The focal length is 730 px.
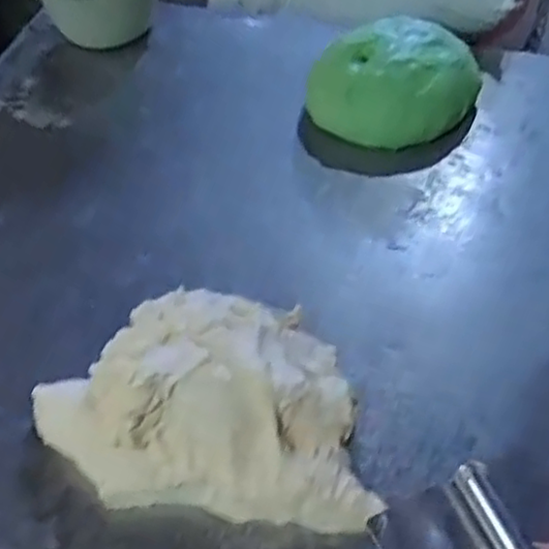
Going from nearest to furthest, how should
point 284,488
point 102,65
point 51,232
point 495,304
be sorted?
point 284,488 → point 495,304 → point 51,232 → point 102,65

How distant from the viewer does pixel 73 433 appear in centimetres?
67.4

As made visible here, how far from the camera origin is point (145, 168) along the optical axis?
0.923 meters

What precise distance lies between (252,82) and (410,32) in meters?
0.210

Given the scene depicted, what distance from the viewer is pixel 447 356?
76.0 centimetres

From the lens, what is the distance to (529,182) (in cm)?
91.1

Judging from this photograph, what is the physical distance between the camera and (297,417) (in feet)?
2.102

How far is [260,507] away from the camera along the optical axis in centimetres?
63.0

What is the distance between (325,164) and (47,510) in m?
0.548

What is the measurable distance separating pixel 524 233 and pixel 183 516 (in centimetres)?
50.7

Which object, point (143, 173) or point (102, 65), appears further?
point (102, 65)

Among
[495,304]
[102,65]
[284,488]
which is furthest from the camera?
[102,65]

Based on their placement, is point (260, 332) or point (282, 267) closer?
point (260, 332)

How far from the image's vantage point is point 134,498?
65.4cm

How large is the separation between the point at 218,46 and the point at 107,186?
12.07 inches

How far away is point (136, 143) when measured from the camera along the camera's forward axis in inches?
37.41

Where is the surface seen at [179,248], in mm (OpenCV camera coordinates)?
(-109, -26, 840)

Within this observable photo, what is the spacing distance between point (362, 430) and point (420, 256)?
0.237 meters

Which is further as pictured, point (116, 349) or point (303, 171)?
point (303, 171)

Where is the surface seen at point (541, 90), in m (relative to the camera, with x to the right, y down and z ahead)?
(0.349, -0.235, 1.015)

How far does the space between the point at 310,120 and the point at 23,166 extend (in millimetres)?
383

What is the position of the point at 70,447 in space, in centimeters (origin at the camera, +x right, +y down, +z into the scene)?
(-19.6, 16.6, 67.9)

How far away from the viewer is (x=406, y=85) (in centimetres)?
94.2
